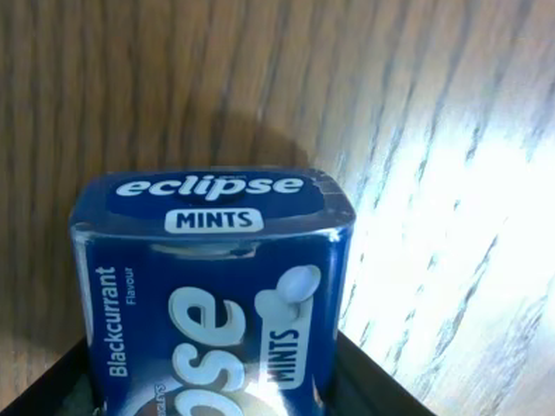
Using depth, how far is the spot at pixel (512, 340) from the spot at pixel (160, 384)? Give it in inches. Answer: 3.0 inches.
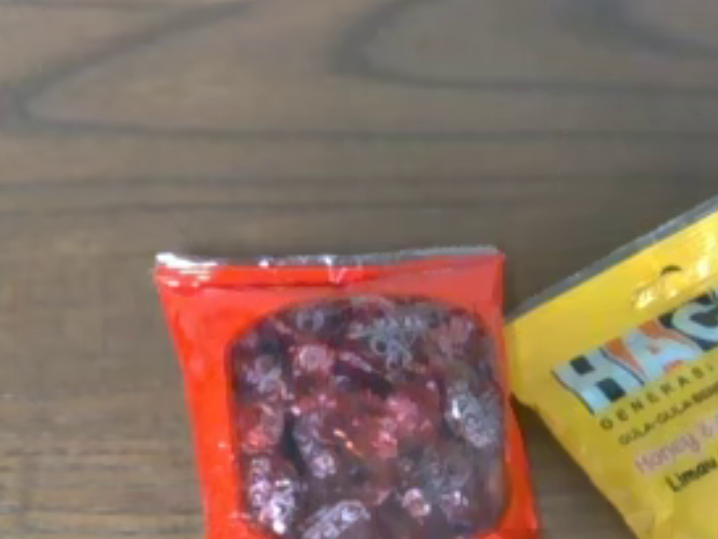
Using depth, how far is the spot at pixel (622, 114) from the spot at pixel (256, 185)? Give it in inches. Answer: 5.2 inches.
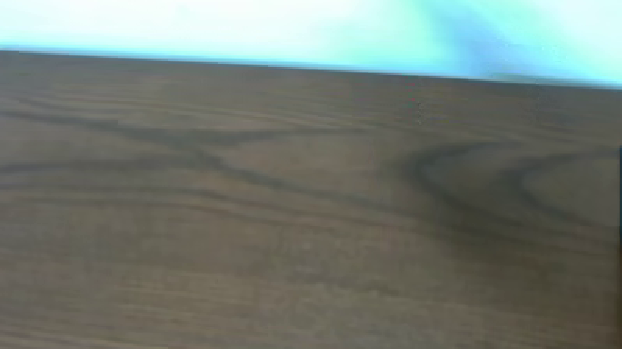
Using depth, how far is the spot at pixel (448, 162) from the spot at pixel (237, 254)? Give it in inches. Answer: 7.7 inches.
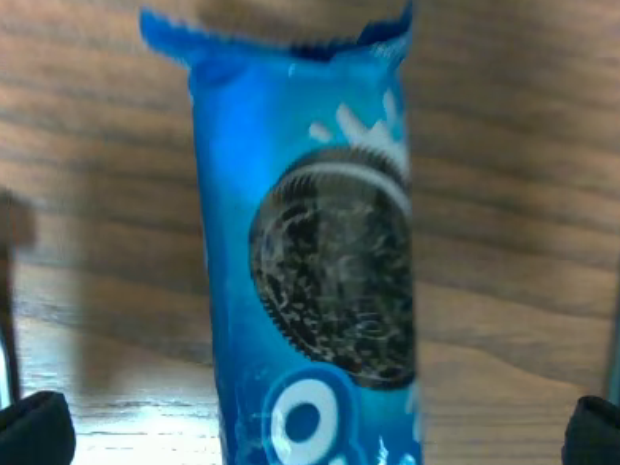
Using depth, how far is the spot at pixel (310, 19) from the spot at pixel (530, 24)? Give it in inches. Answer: 2.4 inches.
